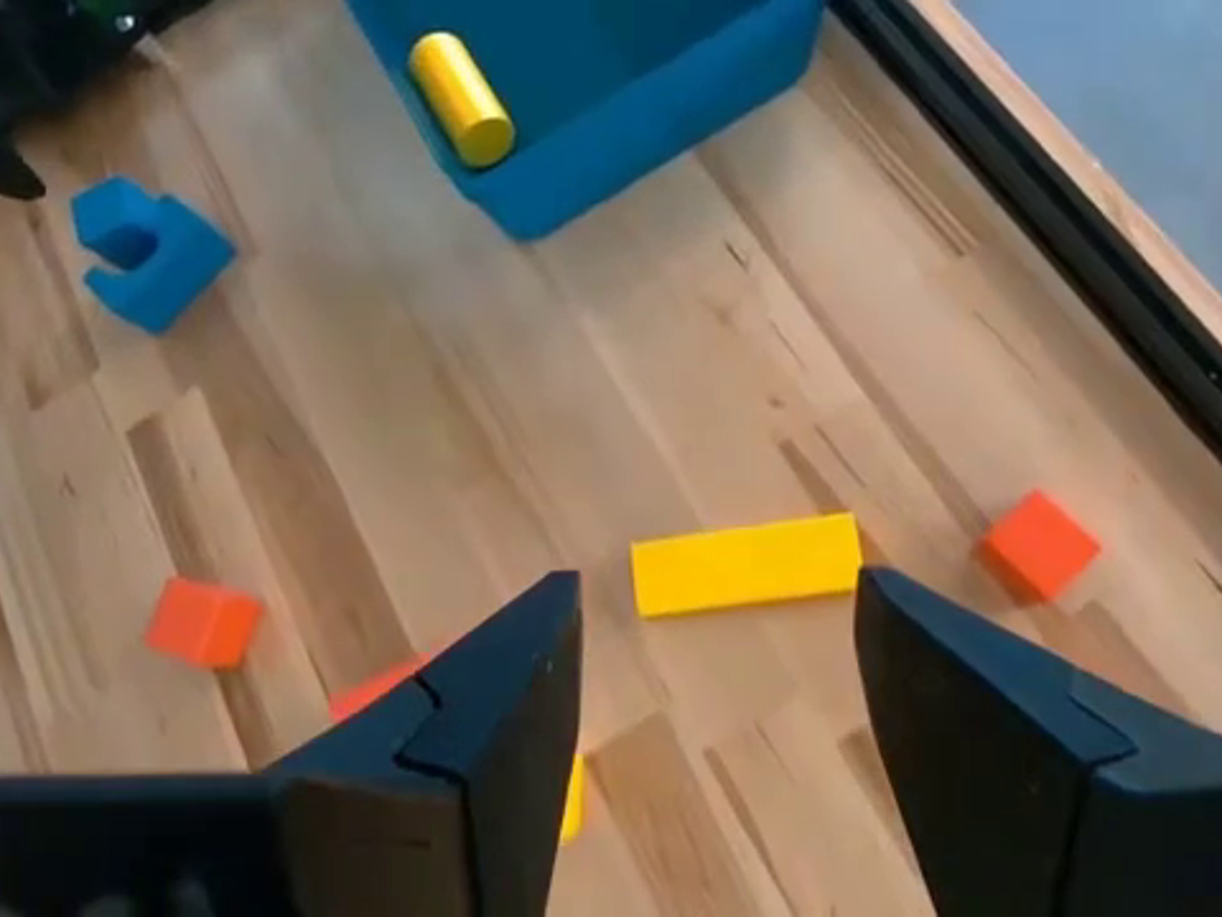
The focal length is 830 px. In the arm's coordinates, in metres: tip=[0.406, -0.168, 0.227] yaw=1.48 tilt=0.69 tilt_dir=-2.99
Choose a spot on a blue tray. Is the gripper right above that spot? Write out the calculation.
Blue tray: pixel (660, 92)
Where the gripper would land: (790, 680)
Error right in the image ≈ -0.039 m
Error up in the image ≈ 0.232 m
Image right, in the arm's axes = (cos(yaw), sin(yaw)) = (cos(1.48), sin(1.48)) = (0.091, 0.996)
Image up, in the arm's axes = (-sin(yaw), cos(yaw)) = (-0.996, 0.091)
Move = error right * image right + error up * image up = -0.039 * (0.091, 0.996) + 0.232 * (-0.996, 0.091) = (-0.235, -0.018) m
Target = tip + move = (0.406, -0.168) + (-0.235, -0.018) = (0.171, -0.186) m
Length of the move = sqrt((-0.235)^2 + (-0.018)^2) = 0.236 m
Lined up (within 0.02 m)? 0.236 >= 0.02, so no
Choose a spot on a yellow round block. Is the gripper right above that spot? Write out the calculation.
Yellow round block: pixel (459, 95)
Where the gripper would land: (790, 680)
Error right in the image ≈ -0.140 m
Error up in the image ≈ 0.266 m
Image right, in the arm's axes = (cos(yaw), sin(yaw)) = (cos(1.48), sin(1.48)) = (0.091, 0.996)
Image up, in the arm's axes = (-sin(yaw), cos(yaw)) = (-0.996, 0.091)
Move = error right * image right + error up * image up = -0.140 * (0.091, 0.996) + 0.266 * (-0.996, 0.091) = (-0.278, -0.115) m
Target = tip + move = (0.406, -0.168) + (-0.278, -0.115) = (0.128, -0.283) m
Length of the move = sqrt((-0.278)^2 + (-0.115)^2) = 0.301 m
Lined up (within 0.02 m)? 0.301 >= 0.02, so no
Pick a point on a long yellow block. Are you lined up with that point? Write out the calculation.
Long yellow block: pixel (747, 561)
Where the gripper would land: (790, 680)
Error right in the image ≈ -0.014 m
Error up in the image ≈ 0.045 m
Image right, in the arm's axes = (cos(yaw), sin(yaw)) = (cos(1.48), sin(1.48)) = (0.091, 0.996)
Image up, in the arm's axes = (-sin(yaw), cos(yaw)) = (-0.996, 0.091)
Move = error right * image right + error up * image up = -0.014 * (0.091, 0.996) + 0.045 * (-0.996, 0.091) = (-0.046, -0.010) m
Target = tip + move = (0.406, -0.168) + (-0.046, -0.010) = (0.360, -0.178) m
Length of the move = sqrt((-0.046)^2 + (-0.010)^2) = 0.047 m
Lined up (within 0.02 m)? 0.047 >= 0.02, so no
